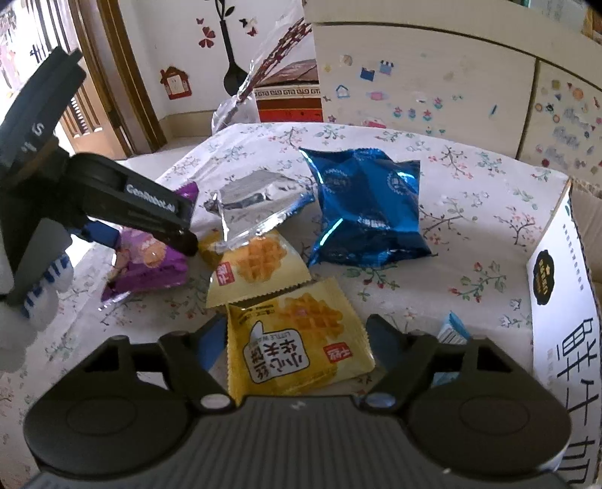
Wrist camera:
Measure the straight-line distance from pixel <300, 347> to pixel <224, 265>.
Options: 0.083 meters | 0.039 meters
0.083 meters
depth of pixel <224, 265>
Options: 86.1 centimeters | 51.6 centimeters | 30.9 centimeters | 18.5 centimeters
18.5 centimeters
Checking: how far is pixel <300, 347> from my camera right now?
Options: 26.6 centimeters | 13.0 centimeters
13.0 centimeters
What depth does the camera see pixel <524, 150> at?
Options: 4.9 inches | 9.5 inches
9.5 inches
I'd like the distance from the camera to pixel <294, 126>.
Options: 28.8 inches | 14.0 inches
14.0 inches
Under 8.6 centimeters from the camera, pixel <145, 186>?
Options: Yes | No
No
